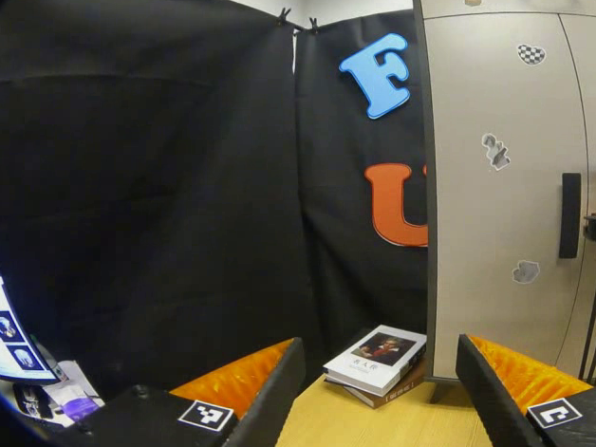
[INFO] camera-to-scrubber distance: can't see any scrubber
[INFO] the spot at x=568, y=146 depth estimate: 29.8 centimeters
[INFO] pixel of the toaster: not visible
